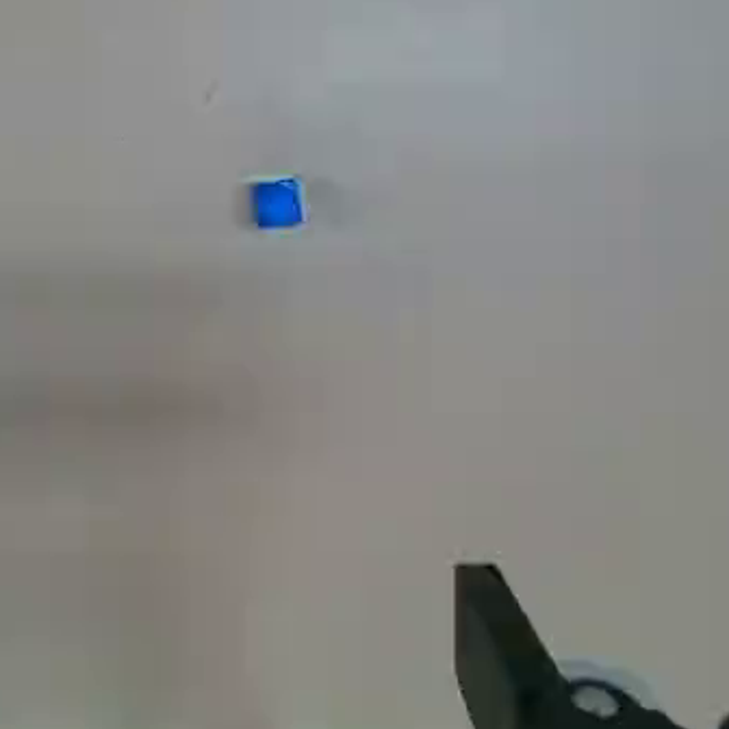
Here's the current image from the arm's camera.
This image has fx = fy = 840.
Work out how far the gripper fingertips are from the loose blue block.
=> 42.2 cm
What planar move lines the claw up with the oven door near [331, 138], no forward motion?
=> I can't see the oven door here.
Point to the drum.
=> The camera can't see the drum from here.
